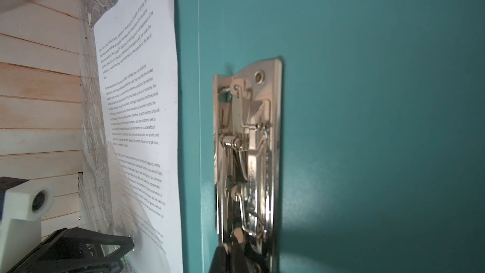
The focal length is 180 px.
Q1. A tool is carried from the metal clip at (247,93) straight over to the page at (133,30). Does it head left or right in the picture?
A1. Left

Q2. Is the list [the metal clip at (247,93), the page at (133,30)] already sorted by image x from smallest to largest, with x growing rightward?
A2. No

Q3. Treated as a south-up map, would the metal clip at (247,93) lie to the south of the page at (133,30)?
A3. No

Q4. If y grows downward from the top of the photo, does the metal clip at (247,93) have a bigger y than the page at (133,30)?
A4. Yes

